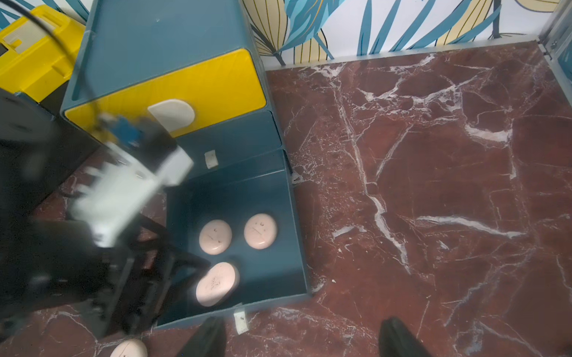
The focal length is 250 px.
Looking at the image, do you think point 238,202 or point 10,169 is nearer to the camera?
point 10,169

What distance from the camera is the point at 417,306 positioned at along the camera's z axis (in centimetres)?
30.1

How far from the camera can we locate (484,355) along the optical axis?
0.869 feet

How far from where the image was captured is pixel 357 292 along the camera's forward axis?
1.059 ft

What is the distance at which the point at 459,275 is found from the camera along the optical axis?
305 millimetres

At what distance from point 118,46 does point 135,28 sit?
1.14 inches

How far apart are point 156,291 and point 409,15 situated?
1.897ft

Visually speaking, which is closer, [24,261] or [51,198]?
[24,261]

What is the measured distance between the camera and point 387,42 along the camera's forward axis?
523 mm

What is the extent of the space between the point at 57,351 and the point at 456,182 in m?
0.629

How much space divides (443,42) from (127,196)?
24.09 inches

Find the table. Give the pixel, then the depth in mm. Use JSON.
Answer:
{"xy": [451, 198], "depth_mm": 351}

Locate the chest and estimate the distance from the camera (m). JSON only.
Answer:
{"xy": [162, 25], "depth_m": 0.289}

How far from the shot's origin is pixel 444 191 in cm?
35.8

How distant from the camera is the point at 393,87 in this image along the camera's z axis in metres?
0.466

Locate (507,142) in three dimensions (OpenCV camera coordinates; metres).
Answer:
(0.343, -0.052, 0.371)

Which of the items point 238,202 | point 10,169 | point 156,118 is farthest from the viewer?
point 238,202

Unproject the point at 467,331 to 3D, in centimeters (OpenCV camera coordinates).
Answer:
(21.3, 16.8, 27.8)

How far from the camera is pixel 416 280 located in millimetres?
314
